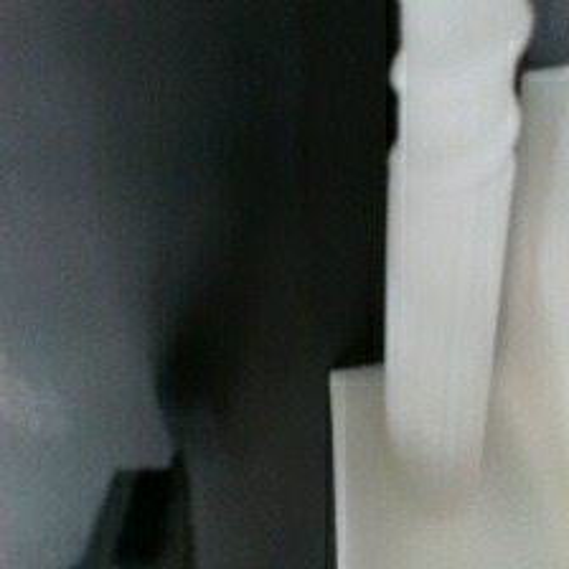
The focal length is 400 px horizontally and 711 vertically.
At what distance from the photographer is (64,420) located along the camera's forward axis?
0.098 meters

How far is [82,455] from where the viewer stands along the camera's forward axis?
0.102m

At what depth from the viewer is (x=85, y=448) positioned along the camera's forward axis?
101 millimetres

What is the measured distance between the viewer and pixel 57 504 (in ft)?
0.349

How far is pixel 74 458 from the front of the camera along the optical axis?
0.102 m

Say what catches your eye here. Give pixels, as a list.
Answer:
- white chair bar (453, 229)

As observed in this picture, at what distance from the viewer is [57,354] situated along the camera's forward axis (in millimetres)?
93

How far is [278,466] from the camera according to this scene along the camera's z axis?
0.337ft

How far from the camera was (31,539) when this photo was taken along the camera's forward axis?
0.110 metres
